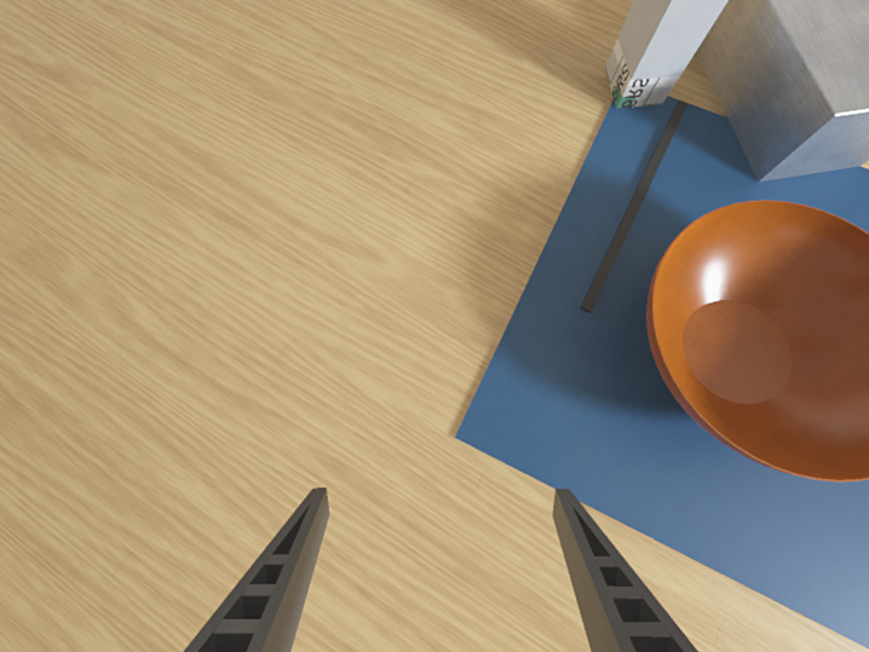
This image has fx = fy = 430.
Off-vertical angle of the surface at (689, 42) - 0°
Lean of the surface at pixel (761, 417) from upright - 57°
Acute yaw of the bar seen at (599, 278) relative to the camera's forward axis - 29°
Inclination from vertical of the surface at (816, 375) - 56°
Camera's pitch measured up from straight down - 18°
